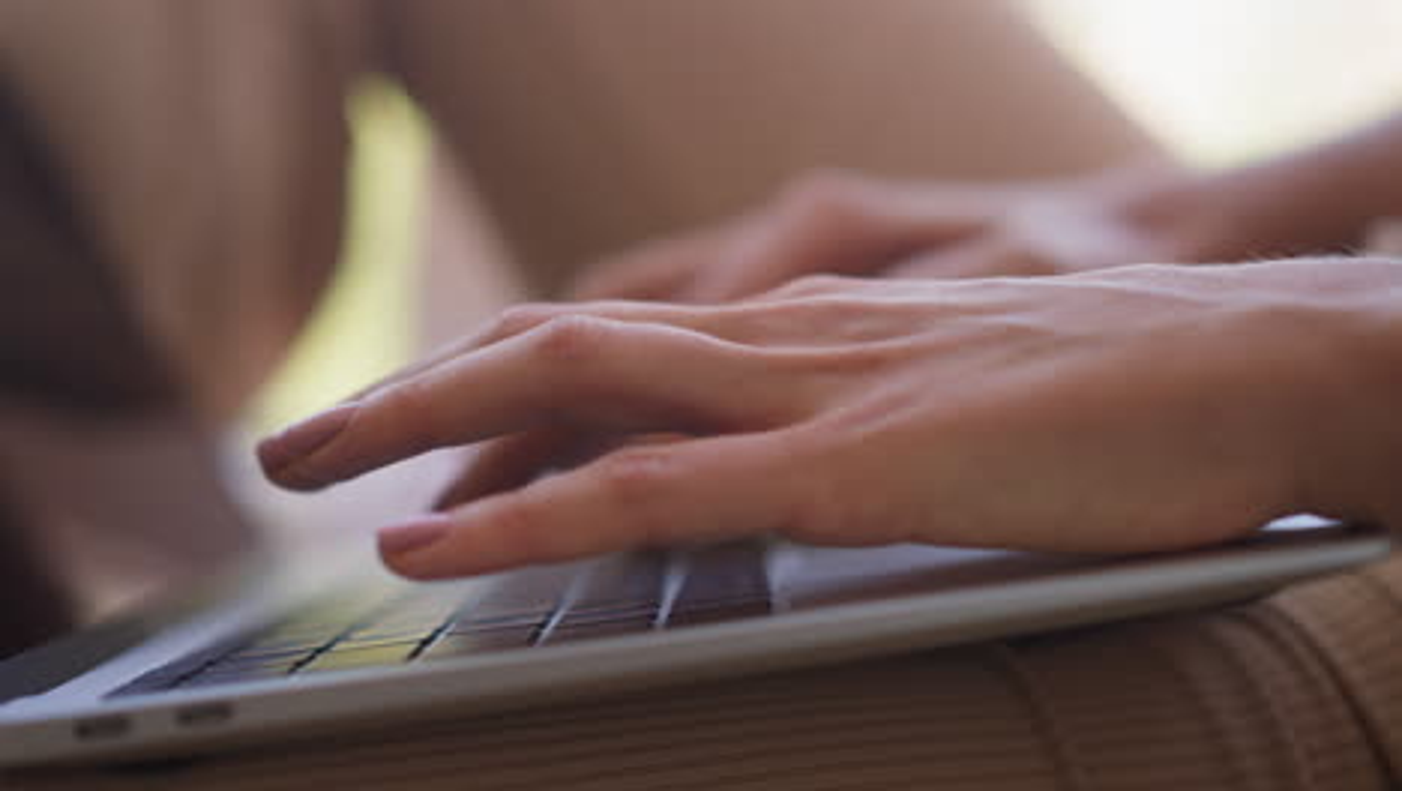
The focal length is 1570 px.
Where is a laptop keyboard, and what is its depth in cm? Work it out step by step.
Position in the image: (483, 615)
Opposite edges: (112, 693), (765, 573)
Apparent size = √((765 - 112)² + (693 - 573)²) = 664 px
Physical size ≈ 10.5 cm
Distance from the camera = focal length · physical size / apparent size = 1570 · 10.5 / 664 = 24.8 cm
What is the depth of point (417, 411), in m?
0.239
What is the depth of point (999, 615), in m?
0.198
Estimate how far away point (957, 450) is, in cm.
22.3
